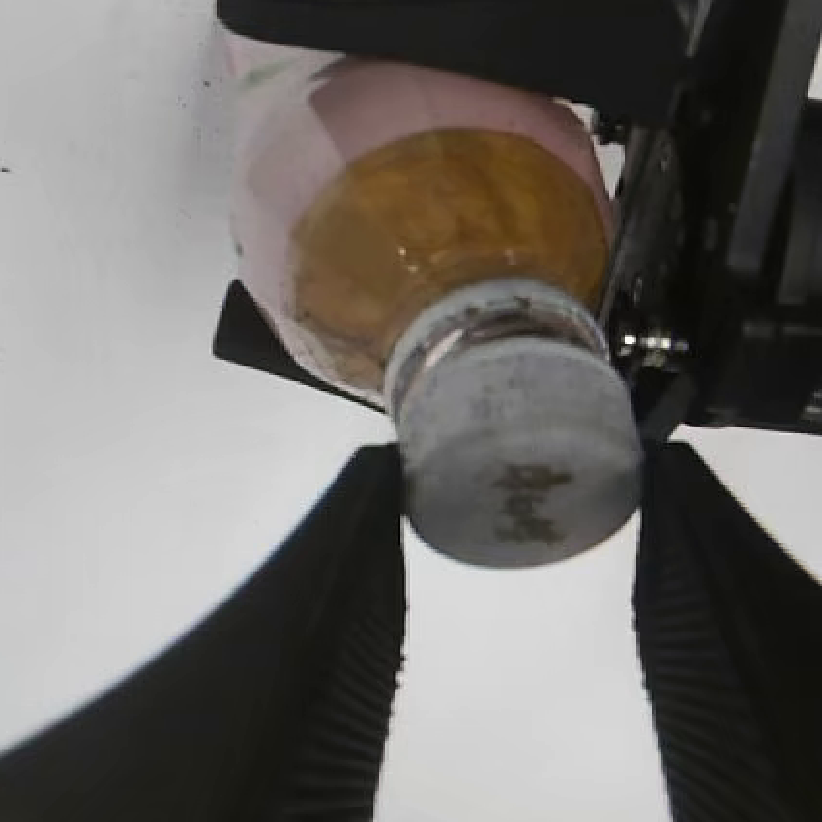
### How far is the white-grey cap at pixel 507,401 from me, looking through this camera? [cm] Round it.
It's 11 centimetres away.

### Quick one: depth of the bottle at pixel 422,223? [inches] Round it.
Around 5 inches.

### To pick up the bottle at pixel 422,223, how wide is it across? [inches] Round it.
I'd estimate 2 inches.

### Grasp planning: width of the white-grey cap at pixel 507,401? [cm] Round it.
About 3 centimetres.

